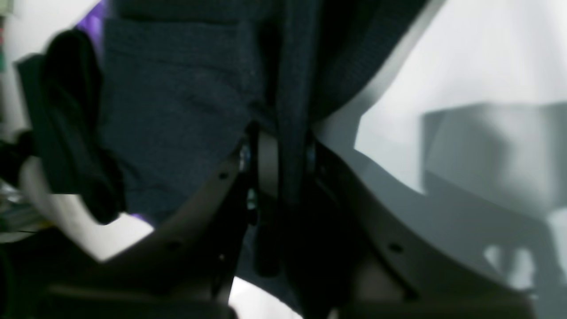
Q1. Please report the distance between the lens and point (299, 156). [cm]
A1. 9.8 cm.

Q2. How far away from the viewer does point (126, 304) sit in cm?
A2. 3.9 cm.

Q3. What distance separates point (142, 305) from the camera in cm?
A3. 3.9 cm.

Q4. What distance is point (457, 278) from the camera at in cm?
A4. 4.8 cm.

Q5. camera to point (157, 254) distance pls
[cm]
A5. 5.5 cm.

